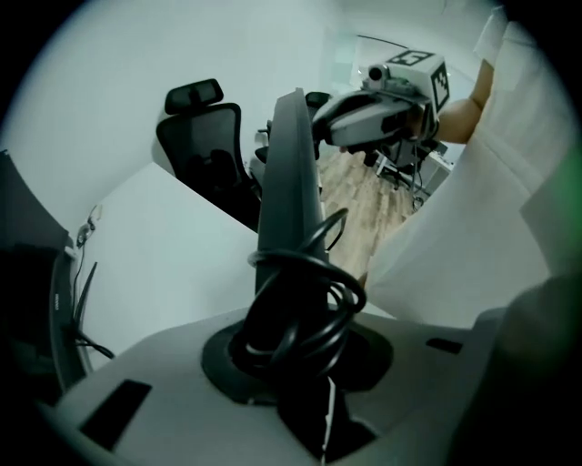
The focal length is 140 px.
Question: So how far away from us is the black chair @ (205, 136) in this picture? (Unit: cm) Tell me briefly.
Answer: That's 64.9 centimetres.

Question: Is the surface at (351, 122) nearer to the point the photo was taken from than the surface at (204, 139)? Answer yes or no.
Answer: Yes.

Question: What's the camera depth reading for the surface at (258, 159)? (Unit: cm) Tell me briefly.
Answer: About 141.4 centimetres from the camera.

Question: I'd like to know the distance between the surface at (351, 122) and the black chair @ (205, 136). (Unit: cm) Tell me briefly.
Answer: They're about 93.5 centimetres apart.

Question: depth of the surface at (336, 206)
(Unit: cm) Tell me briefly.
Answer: 147.4 centimetres, roughly.

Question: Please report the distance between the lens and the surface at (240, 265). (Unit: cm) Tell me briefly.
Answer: Approximately 25.9 centimetres.

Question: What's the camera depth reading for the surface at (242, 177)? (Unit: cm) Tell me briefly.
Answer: Looks like 89.6 centimetres.

